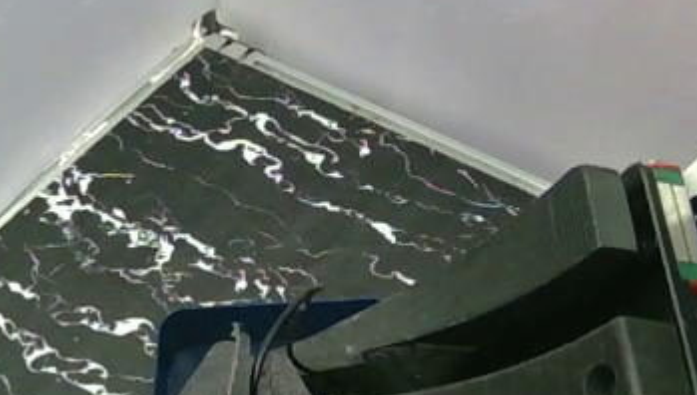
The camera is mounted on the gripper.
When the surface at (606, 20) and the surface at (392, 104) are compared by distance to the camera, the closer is the surface at (606, 20).
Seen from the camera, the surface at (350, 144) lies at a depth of 84.6 cm.
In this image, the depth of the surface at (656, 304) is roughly 17.1 cm.
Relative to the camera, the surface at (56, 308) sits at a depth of 71.9 cm.
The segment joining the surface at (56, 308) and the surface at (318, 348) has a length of 56.5 cm.
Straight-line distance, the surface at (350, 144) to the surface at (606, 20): 25.8 cm.
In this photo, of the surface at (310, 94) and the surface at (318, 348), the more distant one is the surface at (310, 94).
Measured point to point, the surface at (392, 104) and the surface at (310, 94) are 8.5 cm apart.
